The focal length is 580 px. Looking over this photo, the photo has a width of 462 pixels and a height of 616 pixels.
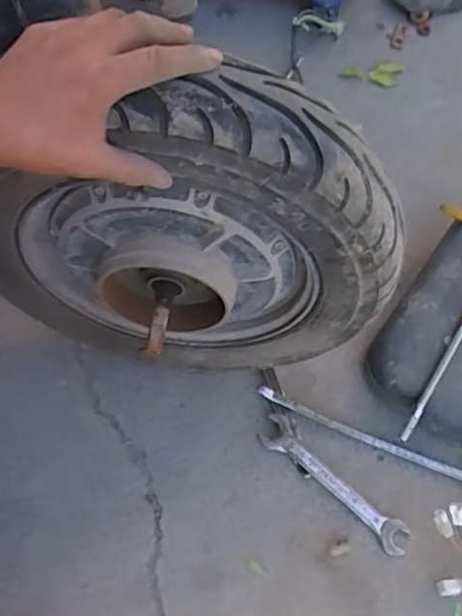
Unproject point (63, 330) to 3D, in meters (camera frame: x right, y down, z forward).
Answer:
(-0.181, 0.024, 0.631)

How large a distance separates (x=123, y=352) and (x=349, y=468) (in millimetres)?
284

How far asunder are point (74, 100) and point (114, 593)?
0.48 meters

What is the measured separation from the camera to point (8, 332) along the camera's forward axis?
0.71 metres

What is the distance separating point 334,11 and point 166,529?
2.832 ft

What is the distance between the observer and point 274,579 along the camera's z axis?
1.967 feet

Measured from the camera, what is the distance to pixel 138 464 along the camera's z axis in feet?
2.13

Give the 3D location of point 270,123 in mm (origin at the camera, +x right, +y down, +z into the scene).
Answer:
(25, -118, 370)

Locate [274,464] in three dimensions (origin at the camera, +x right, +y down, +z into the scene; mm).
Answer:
(48, 172, 651)

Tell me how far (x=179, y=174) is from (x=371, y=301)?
0.21 m

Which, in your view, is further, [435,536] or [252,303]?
[435,536]

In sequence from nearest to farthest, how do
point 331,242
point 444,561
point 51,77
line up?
point 51,77 < point 331,242 < point 444,561

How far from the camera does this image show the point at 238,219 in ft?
1.51

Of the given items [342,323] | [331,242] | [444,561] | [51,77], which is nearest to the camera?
[51,77]

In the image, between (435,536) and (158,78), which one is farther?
(435,536)

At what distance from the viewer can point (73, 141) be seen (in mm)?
352

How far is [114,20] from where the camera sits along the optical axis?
35.2 centimetres

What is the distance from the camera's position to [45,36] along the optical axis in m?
0.35

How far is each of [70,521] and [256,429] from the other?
0.22 meters

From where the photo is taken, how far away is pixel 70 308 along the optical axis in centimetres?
60.2

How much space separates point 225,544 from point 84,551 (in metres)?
0.14

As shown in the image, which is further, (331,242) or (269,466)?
(269,466)

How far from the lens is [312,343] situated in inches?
22.86
